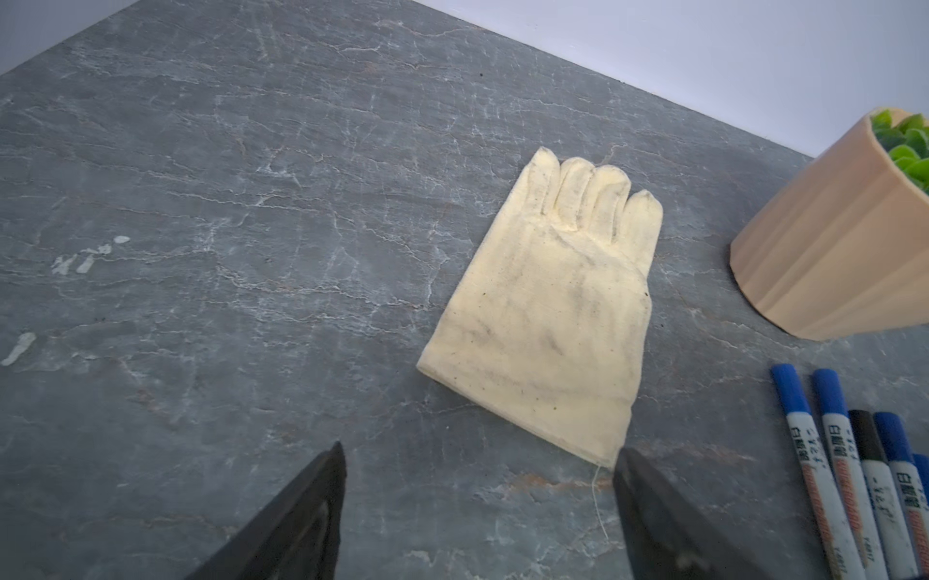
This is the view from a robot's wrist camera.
Q1. To pick up the cream glove at 547,322, how wide is it across?
A1. The cream glove at 547,322 is approximately 133 millimeters in width.

Q2. What depth would a depth sensor at the camera report for the cream glove at 547,322?
A2. The image puts the cream glove at 547,322 at a depth of 231 millimeters.

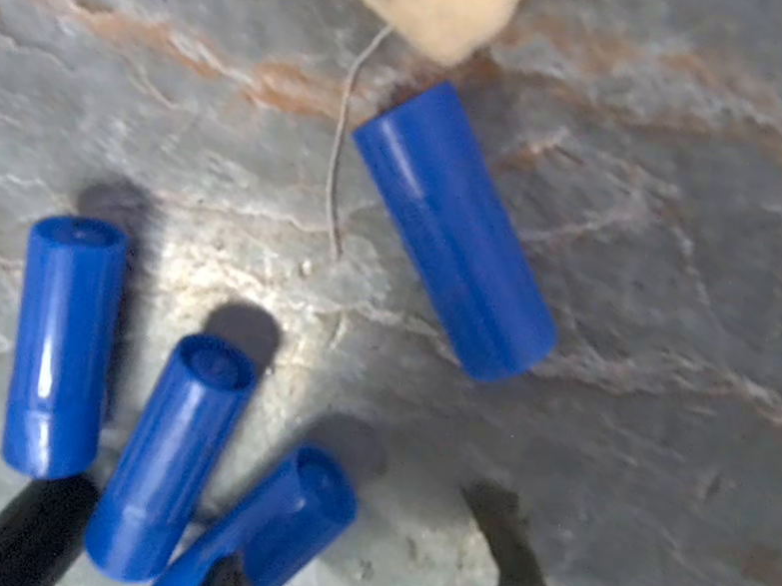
Q3. To pick up the cap at 165,452, how wide is it across?
A3. The cap at 165,452 is approximately 13 millimeters in width.

Q4. What depth would a depth sensor at the camera report for the cap at 165,452?
A4. The image puts the cap at 165,452 at a depth of 95 millimeters.

